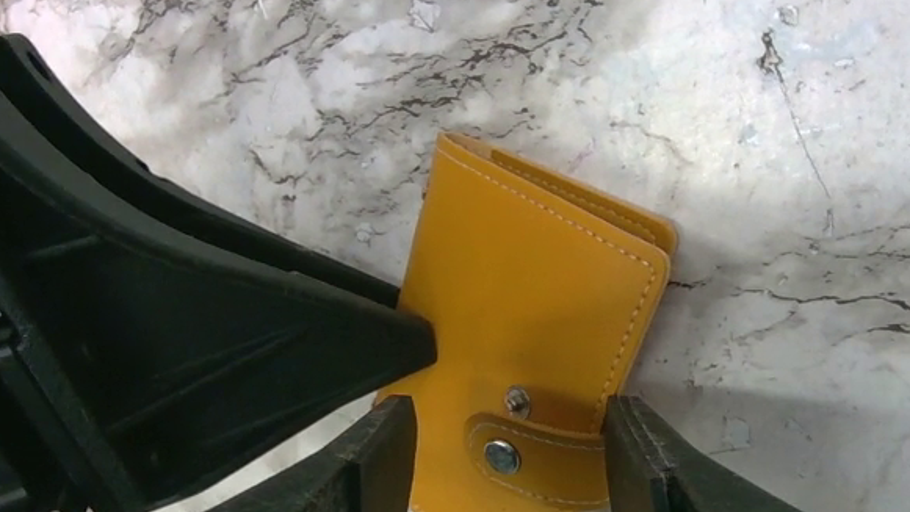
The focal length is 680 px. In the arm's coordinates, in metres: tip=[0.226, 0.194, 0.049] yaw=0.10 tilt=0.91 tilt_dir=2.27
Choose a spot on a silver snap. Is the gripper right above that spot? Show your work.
Silver snap: at (501, 454)
Spot straight below the gripper: (557, 391)
Error right in the image ≈ -0.014 m
Error up in the image ≈ -0.018 m
Image right, in the arm's axes = (cos(yaw), sin(yaw)) = (cos(0.10), sin(0.10)) = (0.995, 0.100)
Image up, in the arm's axes = (-sin(yaw), cos(yaw)) = (-0.100, 0.995)
Move = error right * image right + error up * image up = -0.014 * (0.995, 0.100) + (-0.018) * (-0.100, 0.995) = (-0.012, -0.019) m
Goal = tip + move = (0.226, 0.194) + (-0.012, -0.019) = (0.214, 0.175) m
Length of the move = sqrt((-0.012)^2 + (-0.019)^2) = 0.022 m
Lined up (within 0.02 m)? 0.022 >= 0.02, so no
